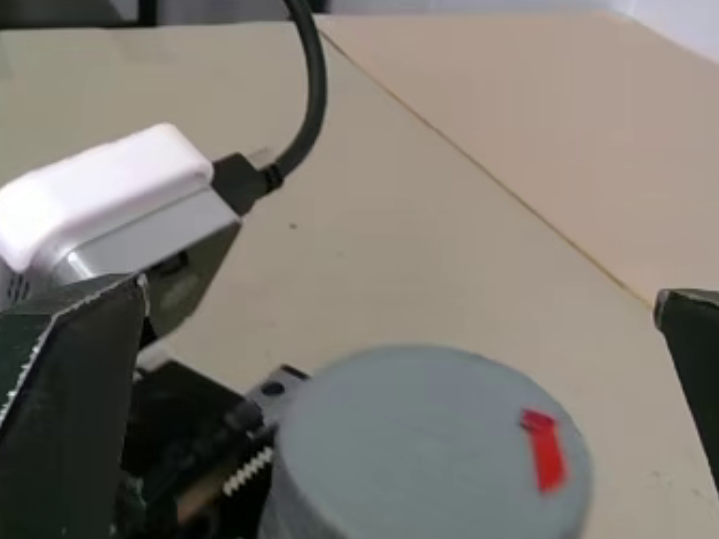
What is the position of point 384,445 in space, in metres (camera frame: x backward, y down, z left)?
(-0.130, 0.027, -0.004)

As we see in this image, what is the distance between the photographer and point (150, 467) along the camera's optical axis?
0.610ft

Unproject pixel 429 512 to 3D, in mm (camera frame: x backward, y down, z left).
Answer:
(-120, 34, -10)

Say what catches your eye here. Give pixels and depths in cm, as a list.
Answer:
- lid (424, 471): 12.7 cm

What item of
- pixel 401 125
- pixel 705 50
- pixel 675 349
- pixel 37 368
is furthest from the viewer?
pixel 705 50

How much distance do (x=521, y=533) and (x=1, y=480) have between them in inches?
3.07

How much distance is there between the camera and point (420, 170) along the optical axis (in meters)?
0.56

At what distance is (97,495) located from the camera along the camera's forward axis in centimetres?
8.3

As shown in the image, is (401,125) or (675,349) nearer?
(675,349)

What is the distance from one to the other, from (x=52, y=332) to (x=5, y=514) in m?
0.02

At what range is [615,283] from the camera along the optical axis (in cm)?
47.5

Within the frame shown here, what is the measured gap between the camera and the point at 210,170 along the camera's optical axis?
16.4cm

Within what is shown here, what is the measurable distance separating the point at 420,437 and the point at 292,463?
0.068 ft

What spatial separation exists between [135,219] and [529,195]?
426mm

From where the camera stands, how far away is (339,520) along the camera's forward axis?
0.385 ft

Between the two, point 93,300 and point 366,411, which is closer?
point 93,300

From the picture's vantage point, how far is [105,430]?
0.286 feet

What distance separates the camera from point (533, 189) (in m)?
0.55
